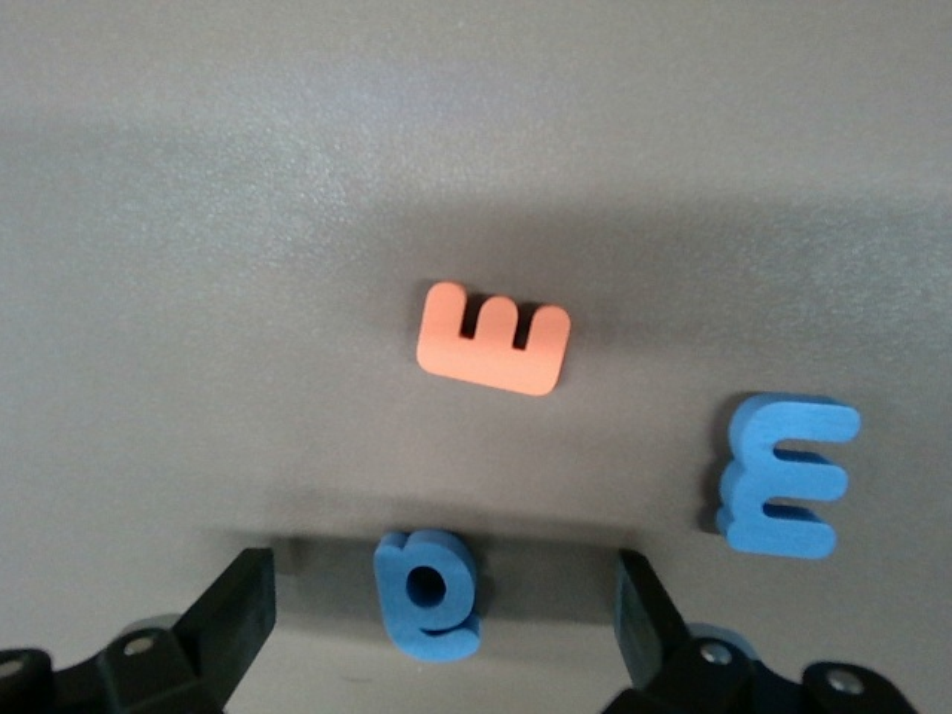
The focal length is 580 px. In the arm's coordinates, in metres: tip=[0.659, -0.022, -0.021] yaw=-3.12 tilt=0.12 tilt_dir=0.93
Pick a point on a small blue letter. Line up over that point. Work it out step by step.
Small blue letter: at (429, 592)
Going straight down, the gripper lands at: (444, 581)
Error right in the picture ≈ -0.001 m
Error up in the picture ≈ 0.007 m
Picture right, in the arm's axes = (cos(yaw), sin(yaw)) = (cos(-3.12), sin(-3.12)) = (-1.000, -0.022)
Picture up, in the arm's axes = (-sin(yaw), cos(yaw)) = (0.022, -1.000)
Move = error right · picture right + error up · picture up = -0.001 · (-1.000, -0.022) + 0.007 · (0.022, -1.000) = (0.001, -0.007) m
Goal = tip + move = (0.659, -0.022) + (0.001, -0.007) = (0.660, -0.029) m
Length of the move = √(0.001² + (-0.007)²) = 0.007 m
Lined up before the move (within 0.02 m)? 0.007 < 0.02, so yes
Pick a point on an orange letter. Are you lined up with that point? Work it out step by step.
Orange letter: at (494, 341)
Going straight down, the gripper lands at: (444, 581)
Error right in the picture ≈ 0.018 m
Error up in the picture ≈ 0.073 m
Picture right, in the arm's axes = (cos(yaw), sin(yaw)) = (cos(-3.12), sin(-3.12)) = (-1.000, -0.022)
Picture up, in the arm's axes = (-sin(yaw), cos(yaw)) = (0.022, -1.000)
Move = error right · picture right + error up · picture up = 0.018 · (-1.000, -0.022) + 0.073 · (0.022, -1.000) = (-0.016, -0.073) m
Goal = tip + move = (0.659, -0.022) + (-0.016, -0.073) = (0.643, -0.095) m
Length of the move = √((-0.016)² + (-0.073)²) = 0.075 m
Lined up (within 0.02 m)? 0.075 ≥ 0.02, so no
